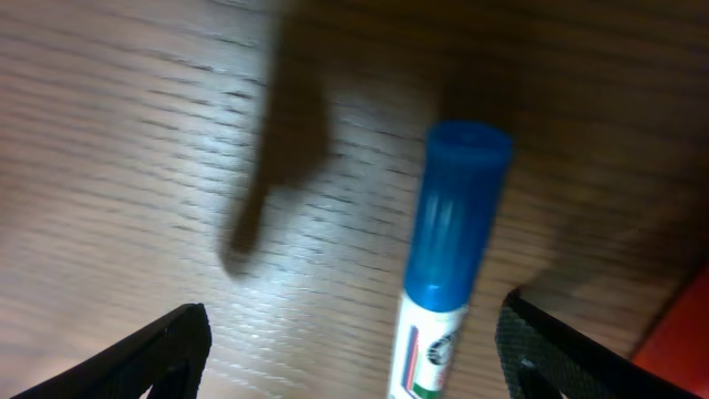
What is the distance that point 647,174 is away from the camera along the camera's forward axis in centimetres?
6.8

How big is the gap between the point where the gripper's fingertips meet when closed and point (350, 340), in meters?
0.023

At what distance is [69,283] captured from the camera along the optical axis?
4.79 inches

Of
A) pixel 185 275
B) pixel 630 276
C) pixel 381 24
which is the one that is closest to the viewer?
pixel 381 24

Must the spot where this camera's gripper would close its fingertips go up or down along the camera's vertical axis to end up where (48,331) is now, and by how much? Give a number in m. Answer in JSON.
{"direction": "down", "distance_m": 0.020}

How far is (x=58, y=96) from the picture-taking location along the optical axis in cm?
7.9

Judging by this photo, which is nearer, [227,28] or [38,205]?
[227,28]

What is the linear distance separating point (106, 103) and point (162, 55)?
20mm

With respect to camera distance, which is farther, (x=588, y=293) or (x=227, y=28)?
(x=588, y=293)

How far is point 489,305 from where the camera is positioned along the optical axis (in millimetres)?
95

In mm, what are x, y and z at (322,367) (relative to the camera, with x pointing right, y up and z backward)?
(-10, -60, -127)

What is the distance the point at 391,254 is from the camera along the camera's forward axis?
3.56 inches

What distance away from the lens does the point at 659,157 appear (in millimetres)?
66

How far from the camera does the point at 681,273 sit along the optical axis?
3.14 inches

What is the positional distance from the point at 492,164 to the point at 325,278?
58 mm

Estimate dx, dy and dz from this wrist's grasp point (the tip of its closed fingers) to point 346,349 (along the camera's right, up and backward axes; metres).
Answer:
(-0.001, -0.015, -0.023)

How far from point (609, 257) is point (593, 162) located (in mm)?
26

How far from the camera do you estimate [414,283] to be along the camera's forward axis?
0.248ft

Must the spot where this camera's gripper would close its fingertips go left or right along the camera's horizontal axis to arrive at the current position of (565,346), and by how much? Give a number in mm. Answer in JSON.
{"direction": "right", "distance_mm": 41}

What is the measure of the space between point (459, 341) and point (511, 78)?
0.254ft

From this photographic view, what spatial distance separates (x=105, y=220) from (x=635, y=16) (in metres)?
0.126

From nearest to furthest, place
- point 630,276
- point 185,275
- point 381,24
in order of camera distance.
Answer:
point 381,24, point 630,276, point 185,275

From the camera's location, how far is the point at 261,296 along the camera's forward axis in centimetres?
10.9

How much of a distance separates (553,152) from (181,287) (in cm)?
10.9

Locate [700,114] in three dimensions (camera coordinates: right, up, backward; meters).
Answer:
(0.059, 0.014, -0.061)

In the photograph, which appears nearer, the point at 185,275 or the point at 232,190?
the point at 232,190

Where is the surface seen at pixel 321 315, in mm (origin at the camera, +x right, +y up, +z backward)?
(-9, -36, -109)
